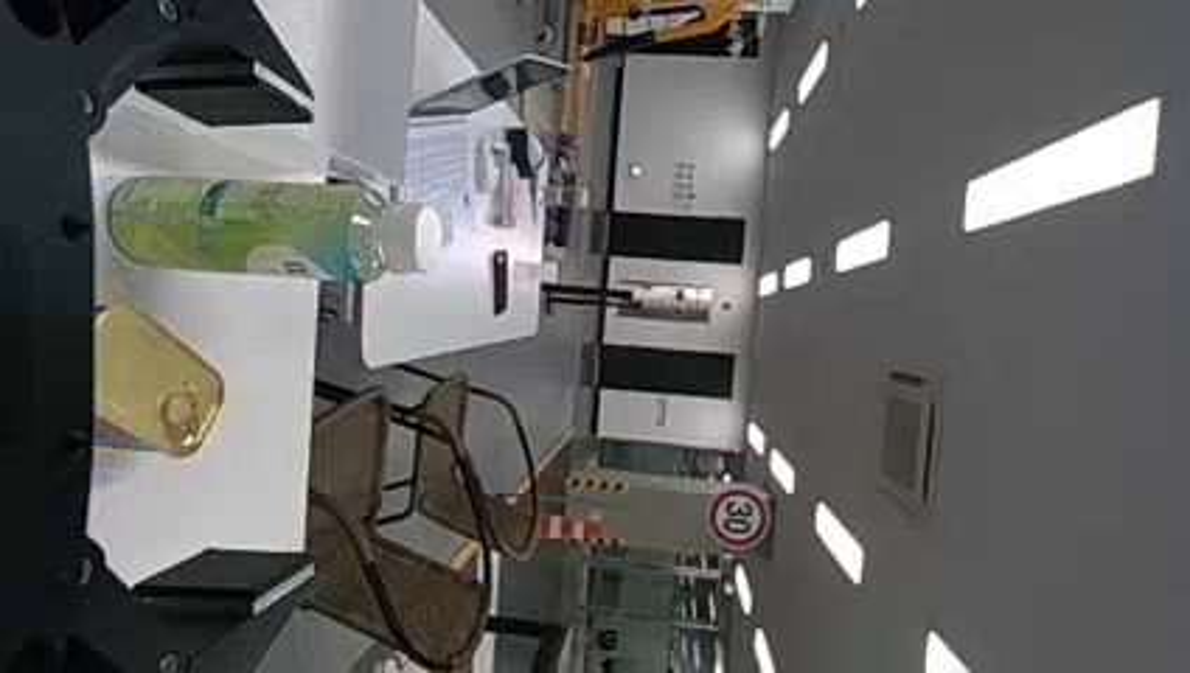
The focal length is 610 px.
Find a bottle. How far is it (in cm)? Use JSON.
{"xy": [324, 231], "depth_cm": 32.6}
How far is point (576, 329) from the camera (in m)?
9.051
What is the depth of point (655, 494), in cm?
786.4
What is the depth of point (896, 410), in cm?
393.9
